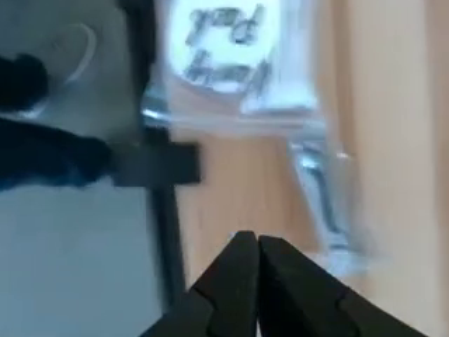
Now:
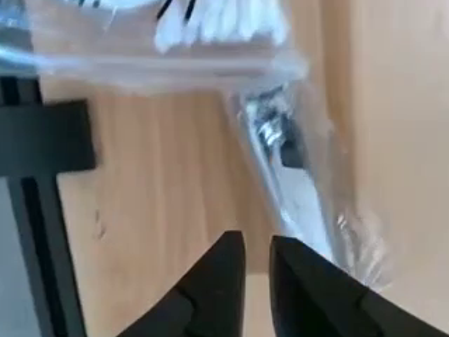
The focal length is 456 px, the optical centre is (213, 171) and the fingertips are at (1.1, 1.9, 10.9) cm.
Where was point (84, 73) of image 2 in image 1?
[198, 126]
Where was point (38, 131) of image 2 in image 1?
[167, 160]
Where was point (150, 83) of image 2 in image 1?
[236, 133]
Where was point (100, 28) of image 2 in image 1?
[210, 102]
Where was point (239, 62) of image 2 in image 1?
[287, 120]
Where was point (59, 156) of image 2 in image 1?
[178, 175]
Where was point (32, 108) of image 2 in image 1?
[164, 146]
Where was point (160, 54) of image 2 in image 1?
[243, 116]
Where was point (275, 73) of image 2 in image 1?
[308, 126]
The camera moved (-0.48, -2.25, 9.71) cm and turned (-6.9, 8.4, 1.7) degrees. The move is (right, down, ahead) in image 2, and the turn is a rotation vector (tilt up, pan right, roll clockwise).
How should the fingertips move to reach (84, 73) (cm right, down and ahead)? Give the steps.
Match in image 1: (198, 126)
Lens distortion: small
With the camera's turn undone = (198, 126) rotated by (6.9, -8.4, -1.7) degrees = (127, 70)
Parallax in x = 127 - 84 = 43 px
Pixels from centre = 127 - 213 = -86 px
Depth = (focal length * move right - pixels from centre * move ahead) / parallax = (456 * (-0.48) - (-86) * 9.71) / 43 = (-218.88 - (-835.06)) / 43 = 616.18 / 43 = 14.3 cm
Right of the camera = (x - centre x) * depth / focal length = (84 - 213) * 14.3 / 456 = -4.0 cm
Down from the camera = (y - centre y) * depth / focal length = (73 - 171) * 14.3 / 456 = -3.1 cm
Offset = (right, down, depth) - fingertips = (-4.0, -3.1, 14.3) - (1.1, 1.9, 10.9) = (-5.1, -5.0, 3.4) cm
Would closing now pinch that exact spot? no
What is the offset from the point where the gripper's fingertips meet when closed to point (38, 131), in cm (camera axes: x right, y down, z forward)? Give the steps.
Match in image 1: (167, 160)
Lens distortion: small
With the camera's turn undone = (167, 160) rotated by (6.9, -8.4, -1.7) degrees = (96, 106)
Parallax in x = 96 - 38 = 58 px
Pixels from centre = 96 - 213 = -117 px
Depth = (focal length * move right - pixels from centre * move ahead) / parallax = (456 * (-0.48) - (-117) * 9.71) / 58 = (-218.88 - (-1136.07)) / 58 = 917.19 / 58 = 15.8 cm
Right of the camera = (x - centre x) * depth / focal length = (38 - 213) * 15.8 / 456 = -6.1 cm
Down from the camera = (y - centre y) * depth / focal length = (131 - 171) * 15.8 / 456 = -1.4 cm
Offset = (right, down, depth) - fingertips = (-6.1, -1.4, 15.8) - (1.1, 1.9, 10.9) = (-7.2, -3.3, 4.9) cm
Would closing now pinch that exact spot? no
